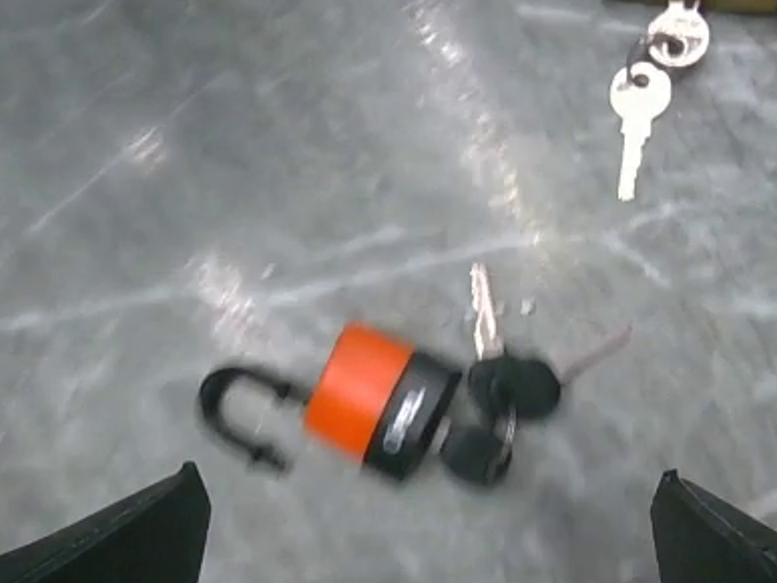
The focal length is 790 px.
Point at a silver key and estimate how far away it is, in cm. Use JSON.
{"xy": [677, 37], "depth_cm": 25.7}
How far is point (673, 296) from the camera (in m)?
0.27
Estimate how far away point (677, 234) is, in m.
0.27
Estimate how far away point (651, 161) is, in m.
0.27
